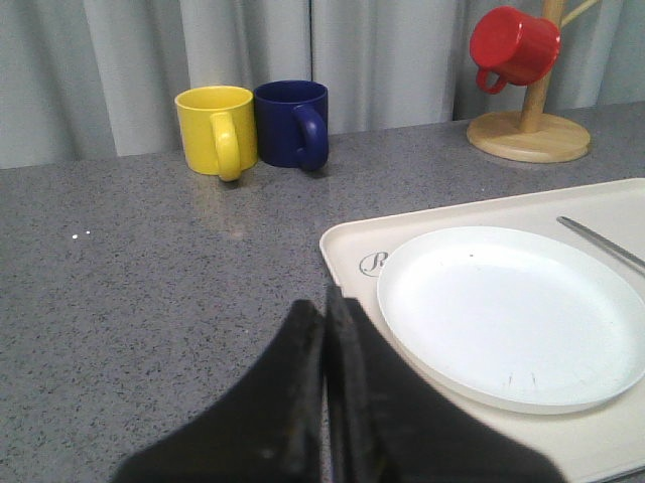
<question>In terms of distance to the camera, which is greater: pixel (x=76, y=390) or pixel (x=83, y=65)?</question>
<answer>Pixel (x=83, y=65).</answer>
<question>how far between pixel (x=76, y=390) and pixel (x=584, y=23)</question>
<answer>0.738 meters.</answer>
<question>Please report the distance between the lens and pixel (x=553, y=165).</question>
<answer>0.576 meters.</answer>
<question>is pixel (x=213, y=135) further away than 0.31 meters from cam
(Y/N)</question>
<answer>Y.</answer>
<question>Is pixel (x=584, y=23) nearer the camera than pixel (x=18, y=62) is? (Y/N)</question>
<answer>N.</answer>
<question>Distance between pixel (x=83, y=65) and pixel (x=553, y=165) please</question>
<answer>0.567 meters.</answer>
